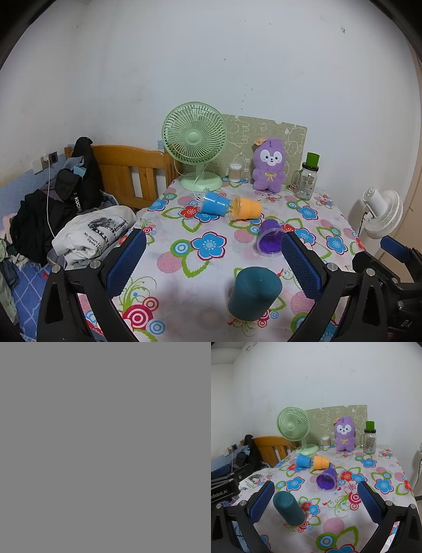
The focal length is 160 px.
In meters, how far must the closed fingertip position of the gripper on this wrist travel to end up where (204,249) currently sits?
0.258

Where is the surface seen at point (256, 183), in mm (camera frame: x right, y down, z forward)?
(181, 1, 648)

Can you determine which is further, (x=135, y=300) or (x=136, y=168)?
(x=136, y=168)

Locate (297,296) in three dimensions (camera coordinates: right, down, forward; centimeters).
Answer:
(16.8, 22.4, 23.1)

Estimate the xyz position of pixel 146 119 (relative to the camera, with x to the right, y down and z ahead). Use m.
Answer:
(-0.322, -0.315, 0.706)

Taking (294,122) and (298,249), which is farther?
(294,122)

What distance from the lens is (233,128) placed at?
0.671 meters

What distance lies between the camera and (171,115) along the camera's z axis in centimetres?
47.9

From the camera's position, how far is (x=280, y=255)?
33.7 centimetres

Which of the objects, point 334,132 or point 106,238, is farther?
point 334,132

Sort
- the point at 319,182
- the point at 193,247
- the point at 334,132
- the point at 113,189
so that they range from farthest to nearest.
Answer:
the point at 113,189 > the point at 319,182 > the point at 334,132 > the point at 193,247

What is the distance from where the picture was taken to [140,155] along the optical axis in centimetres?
75.1

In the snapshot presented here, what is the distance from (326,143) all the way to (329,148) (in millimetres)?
29

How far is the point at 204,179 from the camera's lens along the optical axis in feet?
2.189

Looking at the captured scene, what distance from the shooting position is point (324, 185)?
686mm

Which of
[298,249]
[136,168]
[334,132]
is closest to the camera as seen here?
[298,249]

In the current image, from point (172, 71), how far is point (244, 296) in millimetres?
814

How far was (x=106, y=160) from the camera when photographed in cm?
79.8

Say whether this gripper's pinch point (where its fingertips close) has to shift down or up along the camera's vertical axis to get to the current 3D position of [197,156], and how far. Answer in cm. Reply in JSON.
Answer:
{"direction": "up", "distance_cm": 12.6}

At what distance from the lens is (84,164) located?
0.695 m

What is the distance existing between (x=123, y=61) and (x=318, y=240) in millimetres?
1146

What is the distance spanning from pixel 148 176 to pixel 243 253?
25.04 inches

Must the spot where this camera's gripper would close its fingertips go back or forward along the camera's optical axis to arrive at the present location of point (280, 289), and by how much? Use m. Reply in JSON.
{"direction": "forward", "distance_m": 0.031}

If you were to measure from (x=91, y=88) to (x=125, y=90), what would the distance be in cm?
30.9

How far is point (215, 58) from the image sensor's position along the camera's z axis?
54.6cm

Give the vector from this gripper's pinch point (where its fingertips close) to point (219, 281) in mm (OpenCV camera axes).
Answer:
(15, 159, 147)

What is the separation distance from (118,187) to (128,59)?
0.748 meters
